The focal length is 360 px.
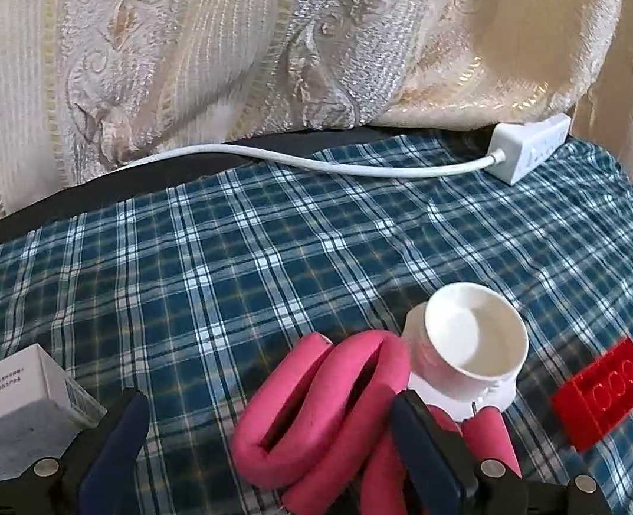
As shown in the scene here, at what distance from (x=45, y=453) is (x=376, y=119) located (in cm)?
30.3

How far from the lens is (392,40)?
8.14 inches

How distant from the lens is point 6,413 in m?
0.06

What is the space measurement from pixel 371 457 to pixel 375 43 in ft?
0.75

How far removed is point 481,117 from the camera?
265 mm

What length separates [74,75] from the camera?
0.595 ft

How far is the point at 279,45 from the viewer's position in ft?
0.68

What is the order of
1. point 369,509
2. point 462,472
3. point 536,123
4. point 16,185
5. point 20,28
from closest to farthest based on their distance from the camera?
1. point 462,472
2. point 369,509
3. point 20,28
4. point 16,185
5. point 536,123

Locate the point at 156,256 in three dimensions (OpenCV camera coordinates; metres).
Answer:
(-0.090, -0.002, 0.192)

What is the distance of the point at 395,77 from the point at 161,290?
0.21 meters

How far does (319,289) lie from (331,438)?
85 mm

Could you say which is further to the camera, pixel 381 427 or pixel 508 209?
pixel 508 209

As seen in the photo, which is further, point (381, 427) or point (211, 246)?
point (211, 246)

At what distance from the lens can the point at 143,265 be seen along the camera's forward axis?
187mm

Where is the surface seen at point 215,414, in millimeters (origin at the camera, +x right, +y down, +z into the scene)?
(-39, 61, 129)

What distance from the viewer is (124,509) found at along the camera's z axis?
0.312ft

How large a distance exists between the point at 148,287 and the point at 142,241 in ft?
0.14

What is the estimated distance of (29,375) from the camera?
69mm

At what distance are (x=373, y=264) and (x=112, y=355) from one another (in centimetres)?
13.9

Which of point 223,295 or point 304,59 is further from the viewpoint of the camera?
point 304,59

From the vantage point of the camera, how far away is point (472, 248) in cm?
20.8

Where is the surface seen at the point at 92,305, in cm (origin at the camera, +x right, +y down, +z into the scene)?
(-11.7, 2.3, 16.3)

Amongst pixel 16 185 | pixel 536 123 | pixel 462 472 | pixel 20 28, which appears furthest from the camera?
pixel 536 123
